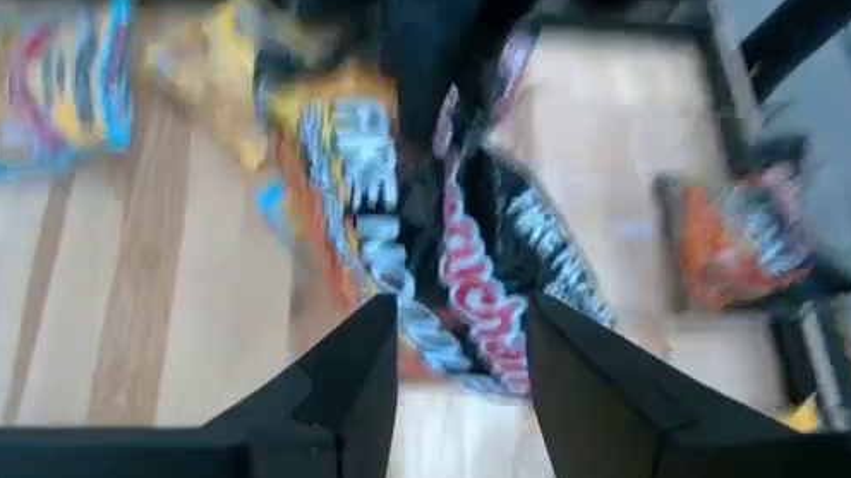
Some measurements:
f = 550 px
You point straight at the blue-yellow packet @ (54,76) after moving 279 mm left and 16 mm up.
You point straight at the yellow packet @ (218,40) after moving 171 mm left and 39 mm up.
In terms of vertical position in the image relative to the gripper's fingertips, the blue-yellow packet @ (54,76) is further up.
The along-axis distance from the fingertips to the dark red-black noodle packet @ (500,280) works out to 57 mm.
